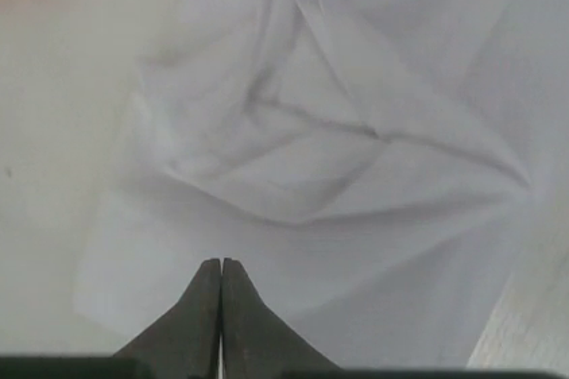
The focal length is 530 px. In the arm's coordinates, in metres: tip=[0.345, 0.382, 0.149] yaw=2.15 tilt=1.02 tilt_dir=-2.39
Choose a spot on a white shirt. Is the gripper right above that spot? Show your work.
White shirt: pixel (425, 4)
Spot straight below the gripper: (291, 273)
Gap right in the image ≈ 0.074 m
Gap up in the image ≈ 0.140 m
Image right, in the arm's axes = (cos(yaw), sin(yaw)) = (cos(2.15), sin(2.15)) = (-0.547, 0.837)
Image up, in the arm's axes = (-sin(yaw), cos(yaw)) = (-0.837, -0.547)
Move = gap right × image right + gap up × image up = 0.074 × (-0.547, 0.837) + 0.140 × (-0.837, -0.547) = (-0.158, -0.015) m
Goal = tip + move = (0.345, 0.382) + (-0.158, -0.015) = (0.187, 0.367) m
Length of the move = √((-0.158)² + (-0.015)²) = 0.159 m
Lined up (within 0.02 m)? 0.159 ≥ 0.02, so no
